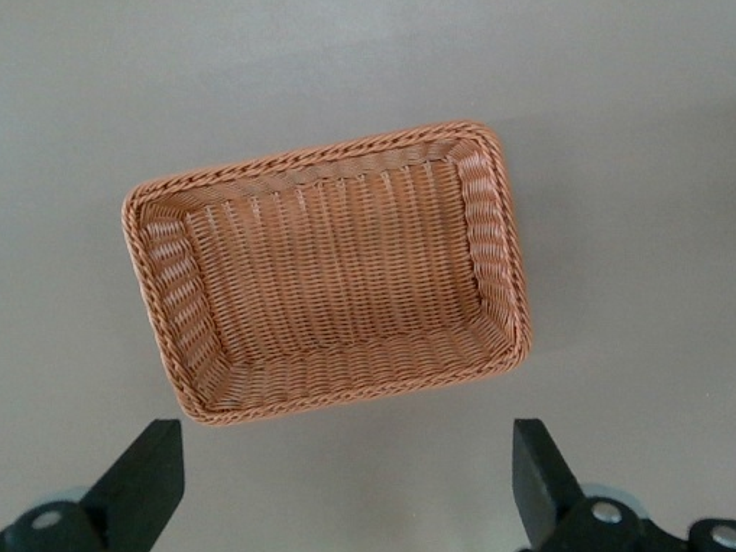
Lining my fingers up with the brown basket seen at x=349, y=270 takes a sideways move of 0.026 m left.
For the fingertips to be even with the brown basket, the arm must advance 0.404 m.
